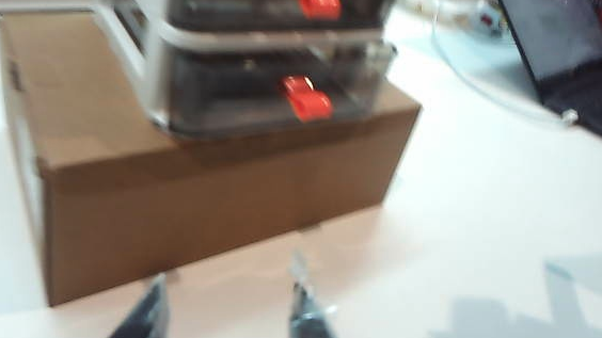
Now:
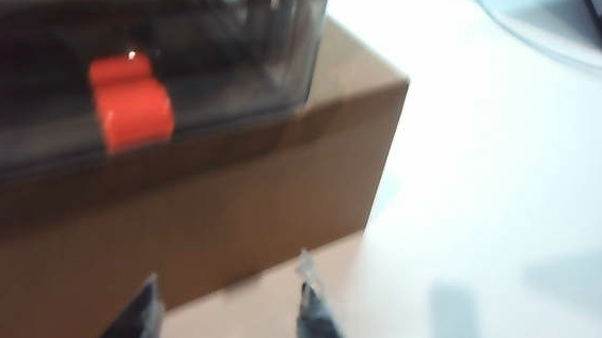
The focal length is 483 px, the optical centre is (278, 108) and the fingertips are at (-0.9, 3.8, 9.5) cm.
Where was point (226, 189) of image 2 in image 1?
[319, 159]
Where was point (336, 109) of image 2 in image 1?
[381, 119]
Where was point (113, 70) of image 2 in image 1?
[296, 86]
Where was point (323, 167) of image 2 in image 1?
[368, 155]
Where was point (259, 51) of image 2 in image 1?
[342, 84]
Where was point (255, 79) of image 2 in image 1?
[344, 98]
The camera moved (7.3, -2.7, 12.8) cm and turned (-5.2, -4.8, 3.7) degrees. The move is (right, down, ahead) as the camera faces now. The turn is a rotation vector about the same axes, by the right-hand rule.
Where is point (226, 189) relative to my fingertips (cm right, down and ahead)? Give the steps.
Same point in image 1: (319, 159)
Lens distortion: small
Corrected for the turn = (319, 159) rotated by (5.2, 4.8, -3.7) degrees = (362, 111)
Disparity in x = 362 - 226 = 136 px
Pixels from centre = 362 - 278 = 84 px
Depth = (focal length * move right - pixels from centre * move ahead) / disparity = (483 * 7.3 - 84 * 12.8) / 136 = (3525.9 - 1075.2) / 136 = 2450.7 / 136 = 18.0 cm
Right of the camera = (x - centre x) * depth / focal length = (226 - 278) * 18.0 / 483 = -1.9 cm
Down from the camera = (y - centre y) * depth / focal length = (189 - 108) * 18.0 / 483 = 3.0 cm
From the fingertips = (right, down, depth) - fingertips = (-1.9, 3.0, 18.0) - (-0.9, 3.8, 9.5) = (-1.0, -0.8, 8.5) cm
Would the fingertips close on that exact spot? no
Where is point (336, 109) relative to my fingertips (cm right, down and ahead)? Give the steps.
Same point in image 1: (381, 119)
Lens distortion: small
Corrected for the turn = (381, 119) rotated by (5.2, 4.8, -3.7) degrees = (424, 67)
Disparity in x = 424 - 336 = 88 px
Pixels from centre = 424 - 278 = 146 px
Depth = (focal length * move right - pixels from centre * move ahead) / disparity = (483 * 7.3 - 146 * 12.8) / 88 = (3525.9 - 1868.8) / 88 = 1657.1 / 88 = 18.8 cm
Right of the camera = (x - centre x) * depth / focal length = (336 - 278) * 18.8 / 483 = 2.3 cm
Down from the camera = (y - centre y) * depth / focal length = (109 - 108) * 18.8 / 483 = 0.0 cm
From the fingertips = (right, down, depth) - fingertips = (2.3, 0.0, 18.8) - (-0.9, 3.8, 9.5) = (3.2, -3.8, 9.3) cm
Would the fingertips close on that exact spot? no
